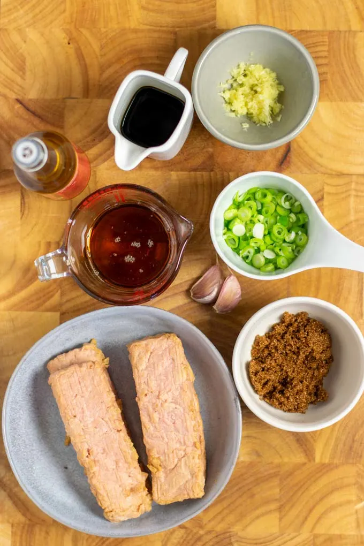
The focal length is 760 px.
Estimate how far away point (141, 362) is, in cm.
54.2
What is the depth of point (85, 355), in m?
0.552
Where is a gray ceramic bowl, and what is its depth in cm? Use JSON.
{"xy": [270, 57], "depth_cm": 55.5}
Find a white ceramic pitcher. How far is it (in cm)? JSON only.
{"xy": [123, 99], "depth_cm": 53.3}
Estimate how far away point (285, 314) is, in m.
0.549
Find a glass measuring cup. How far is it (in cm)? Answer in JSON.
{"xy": [80, 245], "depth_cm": 55.2}
